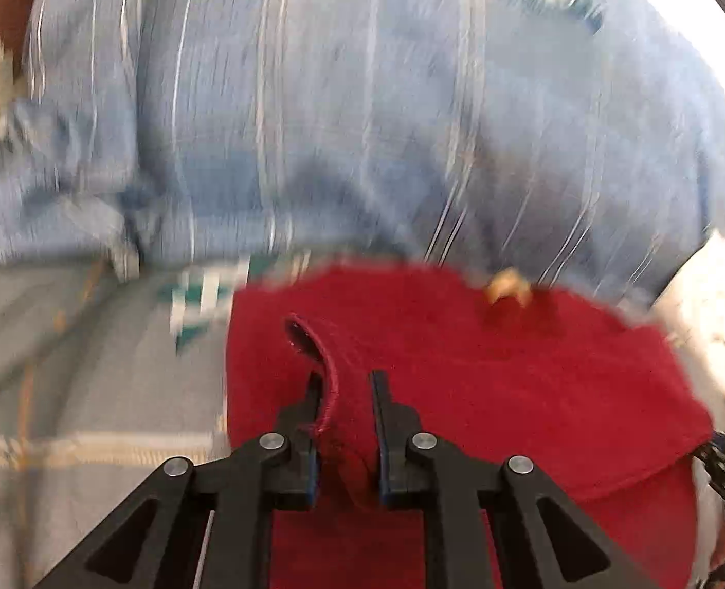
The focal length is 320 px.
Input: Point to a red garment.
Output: (465, 373)
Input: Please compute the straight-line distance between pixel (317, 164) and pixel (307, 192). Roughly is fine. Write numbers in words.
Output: One inch
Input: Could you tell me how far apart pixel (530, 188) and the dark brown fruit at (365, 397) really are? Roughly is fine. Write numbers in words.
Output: Not in view
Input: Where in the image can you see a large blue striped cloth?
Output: (337, 115)
